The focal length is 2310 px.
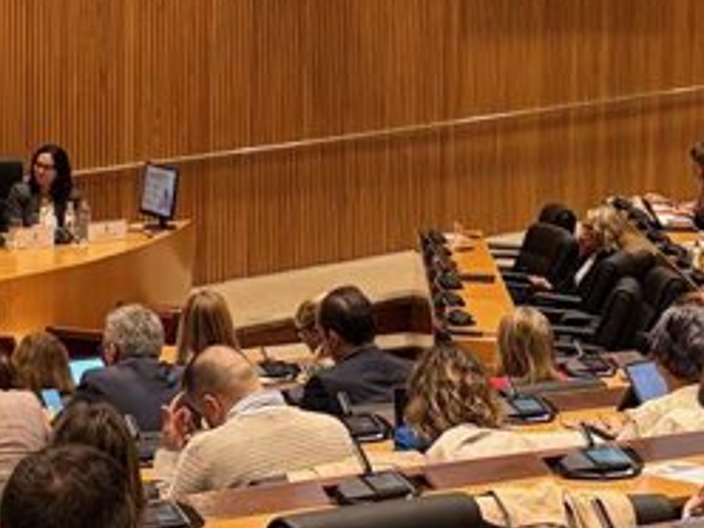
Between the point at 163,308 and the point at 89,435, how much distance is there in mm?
7919

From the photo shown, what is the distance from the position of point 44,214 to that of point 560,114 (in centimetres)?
567

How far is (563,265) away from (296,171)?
2.83 m

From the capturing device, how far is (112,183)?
45.2 feet

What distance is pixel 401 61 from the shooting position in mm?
15454

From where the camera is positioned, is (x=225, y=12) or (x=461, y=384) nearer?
(x=461, y=384)

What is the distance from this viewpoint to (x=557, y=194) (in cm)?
1678

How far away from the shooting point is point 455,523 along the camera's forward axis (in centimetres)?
462

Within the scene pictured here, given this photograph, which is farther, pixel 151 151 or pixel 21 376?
pixel 151 151

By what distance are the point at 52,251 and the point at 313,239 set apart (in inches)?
142

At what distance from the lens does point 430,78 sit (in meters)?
15.7

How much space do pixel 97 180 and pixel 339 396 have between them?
21.3ft

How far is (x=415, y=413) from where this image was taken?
645 centimetres

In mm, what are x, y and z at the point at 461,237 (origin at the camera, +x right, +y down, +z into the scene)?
(687, -171, 14634)

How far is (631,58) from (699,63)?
743 millimetres

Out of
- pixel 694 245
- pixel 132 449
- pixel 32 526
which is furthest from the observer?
pixel 694 245

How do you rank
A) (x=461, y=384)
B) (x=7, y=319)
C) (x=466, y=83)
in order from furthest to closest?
(x=466, y=83), (x=7, y=319), (x=461, y=384)

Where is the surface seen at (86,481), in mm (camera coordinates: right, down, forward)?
(-353, 289, 3068)

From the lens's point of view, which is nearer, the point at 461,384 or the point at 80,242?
the point at 461,384

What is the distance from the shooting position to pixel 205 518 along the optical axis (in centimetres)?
526

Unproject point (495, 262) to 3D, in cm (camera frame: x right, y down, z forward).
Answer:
(87, -1, 1411)

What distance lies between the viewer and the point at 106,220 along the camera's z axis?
13651mm

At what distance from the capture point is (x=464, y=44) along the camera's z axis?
1586 cm
